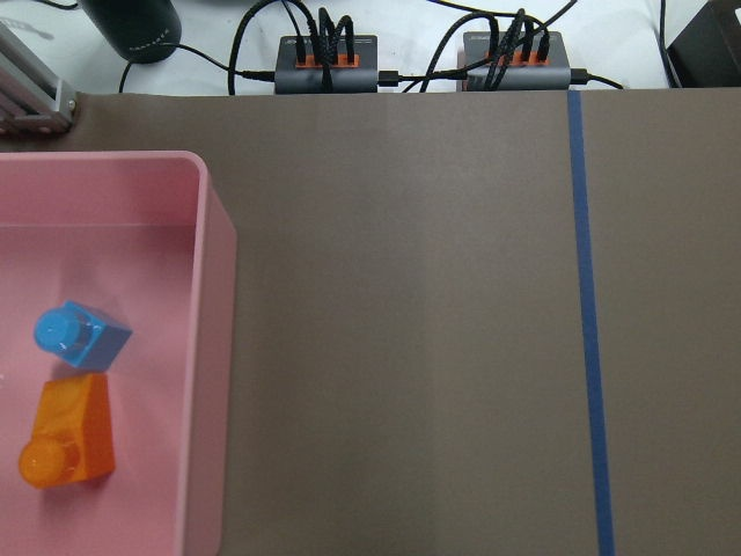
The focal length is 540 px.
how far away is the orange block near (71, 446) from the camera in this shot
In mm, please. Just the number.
310
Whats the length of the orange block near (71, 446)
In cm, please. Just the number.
6.5
